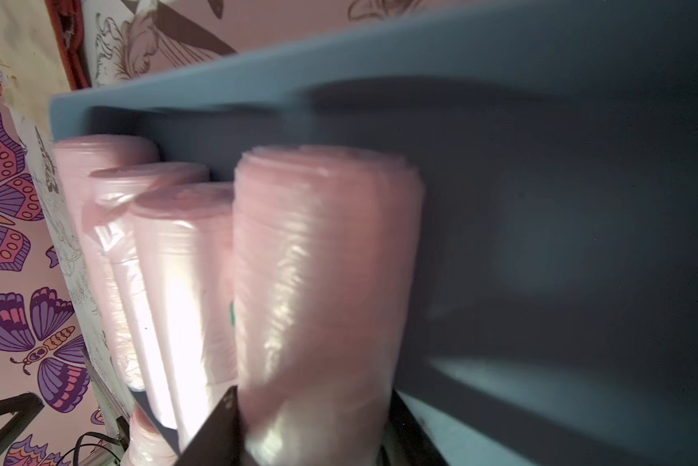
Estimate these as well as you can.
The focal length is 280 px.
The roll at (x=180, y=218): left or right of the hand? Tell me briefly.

The answer is left.

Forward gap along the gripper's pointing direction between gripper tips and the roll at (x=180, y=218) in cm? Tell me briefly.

It's 1.2 cm.

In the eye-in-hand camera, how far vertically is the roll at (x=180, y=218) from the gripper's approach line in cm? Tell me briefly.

Just 5.8 cm up.

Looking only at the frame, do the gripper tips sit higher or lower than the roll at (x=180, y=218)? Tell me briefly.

In the frame, the gripper tips appear lower than the roll at (x=180, y=218).

